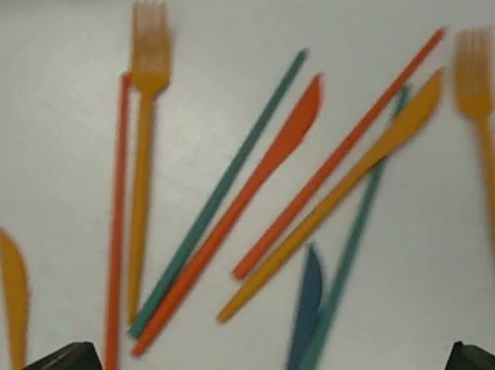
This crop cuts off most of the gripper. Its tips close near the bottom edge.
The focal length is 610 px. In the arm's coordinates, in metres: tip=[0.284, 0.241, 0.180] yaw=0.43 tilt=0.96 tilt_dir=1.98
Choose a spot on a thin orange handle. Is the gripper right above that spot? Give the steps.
Thin orange handle: at (323, 174)
Spot straight below the gripper: (265, 346)
Error right in the image: about 0.032 m
Error up in the image: about 0.094 m
Image right, in the arm's axes = (cos(yaw), sin(yaw)) = (cos(0.43), sin(0.43)) = (0.909, 0.417)
Image up, in the arm's axes = (-sin(yaw), cos(yaw)) = (-0.417, 0.909)
Move = error right * image right + error up * image up = 0.032 * (0.909, 0.417) + 0.094 * (-0.417, 0.909) = (-0.010, 0.099) m
Target = tip + move = (0.284, 0.241) + (-0.010, 0.099) = (0.274, 0.340) m
Distance to move = sqrt((-0.010)^2 + 0.099^2) = 0.100 m
Lined up (within 0.02 m)? 0.100 >= 0.02, so no
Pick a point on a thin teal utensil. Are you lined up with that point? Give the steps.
Thin teal utensil: at (203, 220)
Spot straight below the gripper: (265, 346)
Error right in the image: about -0.034 m
Error up in the image: about 0.068 m
Image right, in the arm's axes = (cos(yaw), sin(yaw)) = (cos(0.43), sin(0.43)) = (0.909, 0.417)
Image up, in the arm's axes = (-sin(yaw), cos(yaw)) = (-0.417, 0.909)
Move = error right * image right + error up * image up = -0.034 * (0.909, 0.417) + 0.068 * (-0.417, 0.909) = (-0.059, 0.048) m
Target = tip + move = (0.284, 0.241) + (-0.059, 0.048) = (0.225, 0.289) m
Distance to move = sqrt((-0.059)^2 + 0.048^2) = 0.076 m
Lined up (within 0.02 m)? 0.076 >= 0.02, so no
